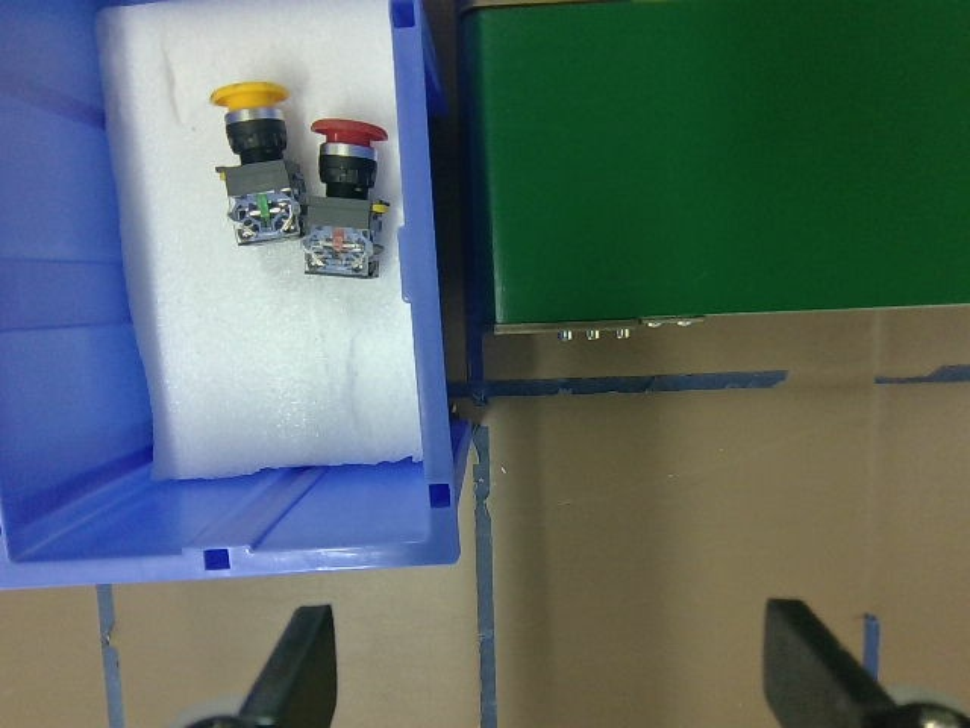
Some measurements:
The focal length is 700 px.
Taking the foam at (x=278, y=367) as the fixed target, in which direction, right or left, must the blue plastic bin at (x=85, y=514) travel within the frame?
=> right
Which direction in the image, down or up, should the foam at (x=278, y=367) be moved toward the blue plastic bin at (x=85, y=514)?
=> down
